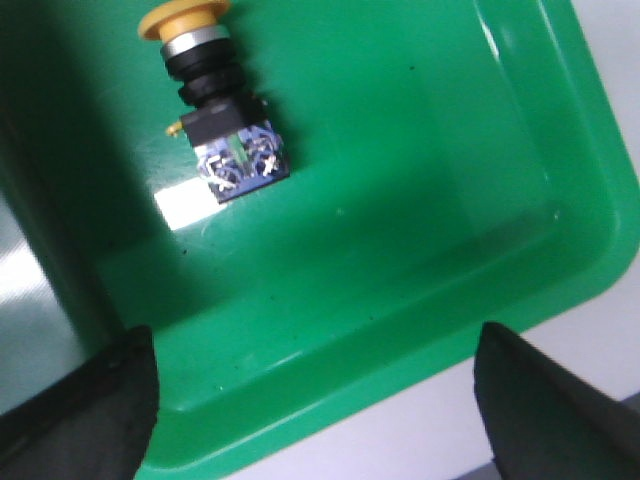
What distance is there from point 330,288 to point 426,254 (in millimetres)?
50

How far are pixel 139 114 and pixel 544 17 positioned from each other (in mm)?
178

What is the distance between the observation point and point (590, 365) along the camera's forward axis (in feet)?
0.836

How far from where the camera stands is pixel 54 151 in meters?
0.218

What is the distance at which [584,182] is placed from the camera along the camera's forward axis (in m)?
0.221

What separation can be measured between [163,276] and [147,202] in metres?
0.035

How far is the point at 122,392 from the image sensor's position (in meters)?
0.095

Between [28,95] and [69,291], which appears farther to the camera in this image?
[28,95]

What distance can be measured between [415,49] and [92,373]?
198 mm

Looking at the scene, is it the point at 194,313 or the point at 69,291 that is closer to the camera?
the point at 69,291

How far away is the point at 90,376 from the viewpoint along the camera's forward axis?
8.8 centimetres

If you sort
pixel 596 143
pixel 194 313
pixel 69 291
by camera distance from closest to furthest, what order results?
pixel 69 291 < pixel 596 143 < pixel 194 313

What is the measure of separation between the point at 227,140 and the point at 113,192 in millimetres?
64

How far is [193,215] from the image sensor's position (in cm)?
23.0

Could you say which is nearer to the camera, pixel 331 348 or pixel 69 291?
pixel 69 291

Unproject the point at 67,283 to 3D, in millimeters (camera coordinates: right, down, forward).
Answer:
(-84, 19, 167)

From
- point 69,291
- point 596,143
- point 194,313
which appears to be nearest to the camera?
point 69,291

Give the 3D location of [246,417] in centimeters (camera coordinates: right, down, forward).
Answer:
(-3.2, 8.6, 22.6)

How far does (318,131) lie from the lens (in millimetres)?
231

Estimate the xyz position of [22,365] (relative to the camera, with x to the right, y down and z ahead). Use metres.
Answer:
(-0.096, 0.045, 0.163)

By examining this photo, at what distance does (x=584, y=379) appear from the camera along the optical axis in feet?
0.839

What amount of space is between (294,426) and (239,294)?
0.064m

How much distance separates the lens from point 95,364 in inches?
3.63
